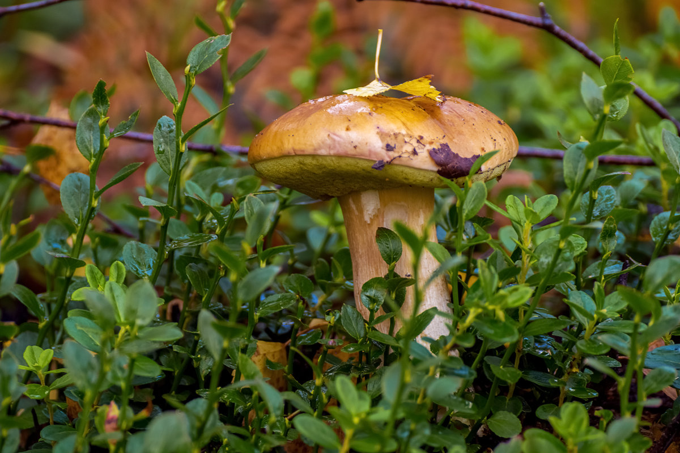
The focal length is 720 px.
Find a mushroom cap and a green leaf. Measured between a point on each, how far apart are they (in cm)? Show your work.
Mushroom cap: at (378, 143), depth ≈ 24.8 cm
Green leaf: at (166, 145), depth ≈ 25.9 cm
Offset in the image plane ≈ 7.6 cm
Depth offset = 25.9 − 24.8 = 1.1 cm
Straight-line distance = √(offset in the image plane² + depth offset²) = √(7.6² + 1.1²) = 7.7 cm
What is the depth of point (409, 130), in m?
0.254
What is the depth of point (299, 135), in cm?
25.4
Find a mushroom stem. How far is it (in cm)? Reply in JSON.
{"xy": [370, 257], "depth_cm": 29.7}
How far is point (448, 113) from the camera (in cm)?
27.0
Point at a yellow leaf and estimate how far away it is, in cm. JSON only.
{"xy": [404, 87], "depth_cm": 27.3}
